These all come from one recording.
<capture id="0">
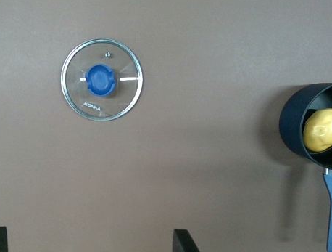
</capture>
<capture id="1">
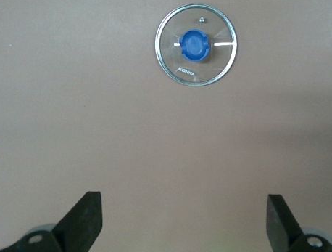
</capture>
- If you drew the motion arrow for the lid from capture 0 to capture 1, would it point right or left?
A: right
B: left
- A: right
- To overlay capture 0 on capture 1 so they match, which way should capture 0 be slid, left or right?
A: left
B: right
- B: right
